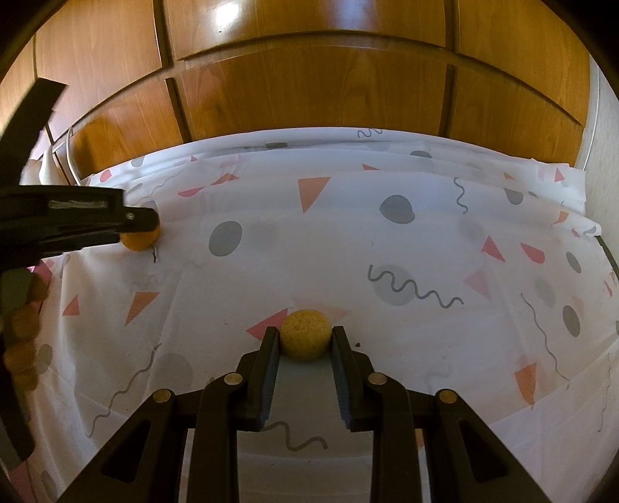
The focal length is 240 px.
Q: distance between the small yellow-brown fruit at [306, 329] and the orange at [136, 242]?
Taking depth into account, the small yellow-brown fruit at [306, 329] and the orange at [136, 242] are 6.4 inches apart.
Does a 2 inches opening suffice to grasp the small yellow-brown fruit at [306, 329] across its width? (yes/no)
Yes.
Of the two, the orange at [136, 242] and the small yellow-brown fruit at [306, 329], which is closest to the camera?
From the camera's viewpoint, the closer of the orange at [136, 242] and the small yellow-brown fruit at [306, 329] is the small yellow-brown fruit.
